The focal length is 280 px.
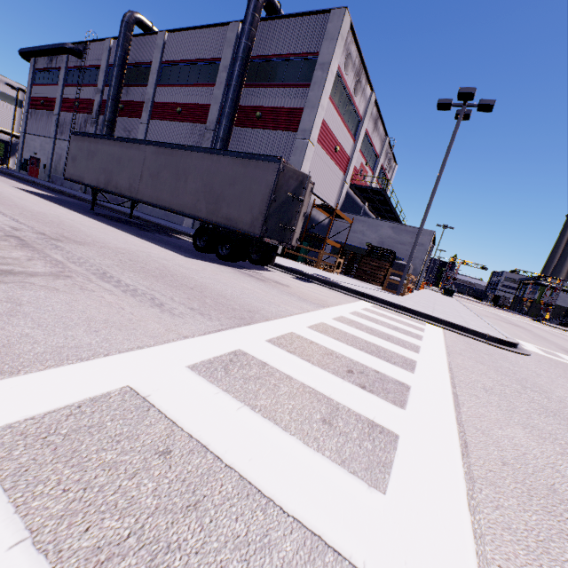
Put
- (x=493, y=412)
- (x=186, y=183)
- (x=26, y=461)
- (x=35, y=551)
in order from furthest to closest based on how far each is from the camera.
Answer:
(x=186, y=183)
(x=493, y=412)
(x=26, y=461)
(x=35, y=551)

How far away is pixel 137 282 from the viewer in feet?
15.9

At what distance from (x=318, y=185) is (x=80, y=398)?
21.0 m

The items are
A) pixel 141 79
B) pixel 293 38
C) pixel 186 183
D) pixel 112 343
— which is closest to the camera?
pixel 112 343

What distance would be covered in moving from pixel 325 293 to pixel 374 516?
28.1ft

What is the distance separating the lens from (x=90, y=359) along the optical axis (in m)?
2.34

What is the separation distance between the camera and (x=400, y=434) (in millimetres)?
2580

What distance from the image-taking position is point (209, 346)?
10.6 feet

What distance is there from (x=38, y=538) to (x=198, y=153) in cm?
1236

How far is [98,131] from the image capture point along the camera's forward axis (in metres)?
28.4

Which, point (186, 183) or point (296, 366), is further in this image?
point (186, 183)

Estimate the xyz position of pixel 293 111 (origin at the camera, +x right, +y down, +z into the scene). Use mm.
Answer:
(598, -11083, 18234)

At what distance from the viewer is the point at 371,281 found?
20594 millimetres

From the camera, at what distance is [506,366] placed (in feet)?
22.0

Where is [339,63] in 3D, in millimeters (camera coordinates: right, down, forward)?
(3528, -14027, 18062)

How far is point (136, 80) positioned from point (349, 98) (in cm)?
1955

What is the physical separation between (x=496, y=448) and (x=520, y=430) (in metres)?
0.93

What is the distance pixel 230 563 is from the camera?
1220mm

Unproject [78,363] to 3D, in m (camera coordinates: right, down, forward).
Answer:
(-1.63, 0.63, 2.26)

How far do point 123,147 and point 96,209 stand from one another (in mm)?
5044

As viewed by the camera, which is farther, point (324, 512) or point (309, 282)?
point (309, 282)

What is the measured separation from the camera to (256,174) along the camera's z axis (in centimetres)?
1003
